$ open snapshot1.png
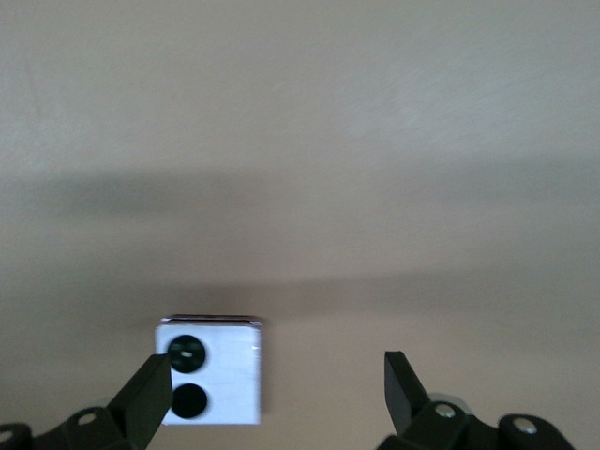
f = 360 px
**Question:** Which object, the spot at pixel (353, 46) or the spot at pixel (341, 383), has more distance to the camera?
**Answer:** The spot at pixel (341, 383)

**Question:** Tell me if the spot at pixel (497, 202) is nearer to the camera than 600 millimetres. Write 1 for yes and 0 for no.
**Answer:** 1

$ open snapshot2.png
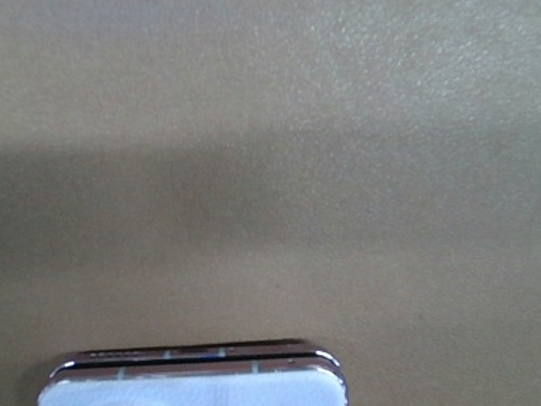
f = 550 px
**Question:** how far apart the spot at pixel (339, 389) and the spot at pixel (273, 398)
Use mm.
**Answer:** 16 millimetres

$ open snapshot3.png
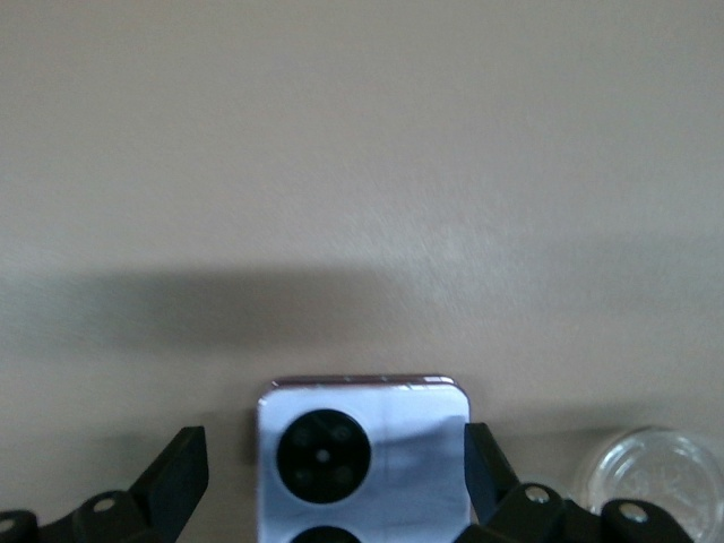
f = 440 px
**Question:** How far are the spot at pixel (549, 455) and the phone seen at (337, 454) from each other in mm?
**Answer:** 83 millimetres

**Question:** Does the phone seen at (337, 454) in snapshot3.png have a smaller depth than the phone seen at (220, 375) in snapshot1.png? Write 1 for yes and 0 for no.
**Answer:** 1

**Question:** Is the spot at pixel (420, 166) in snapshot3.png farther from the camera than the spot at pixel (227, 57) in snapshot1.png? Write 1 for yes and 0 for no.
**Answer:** 0

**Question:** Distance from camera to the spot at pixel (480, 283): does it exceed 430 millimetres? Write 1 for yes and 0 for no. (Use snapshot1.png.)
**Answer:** 0

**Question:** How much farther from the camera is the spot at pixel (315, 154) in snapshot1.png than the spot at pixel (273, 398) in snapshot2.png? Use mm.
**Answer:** 125 millimetres

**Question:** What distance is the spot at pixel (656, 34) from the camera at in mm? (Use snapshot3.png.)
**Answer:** 178 millimetres

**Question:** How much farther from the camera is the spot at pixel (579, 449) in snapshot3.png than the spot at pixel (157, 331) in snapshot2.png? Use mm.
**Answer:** 39 millimetres

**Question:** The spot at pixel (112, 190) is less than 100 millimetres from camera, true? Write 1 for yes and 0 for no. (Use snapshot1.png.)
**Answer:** 0

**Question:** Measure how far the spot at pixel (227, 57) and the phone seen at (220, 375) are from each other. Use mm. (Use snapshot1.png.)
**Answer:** 220 millimetres

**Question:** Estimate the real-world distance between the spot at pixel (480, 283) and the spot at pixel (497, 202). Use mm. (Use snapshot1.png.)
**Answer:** 63 millimetres

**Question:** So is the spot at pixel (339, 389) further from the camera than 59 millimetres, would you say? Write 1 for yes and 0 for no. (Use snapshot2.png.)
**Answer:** 1

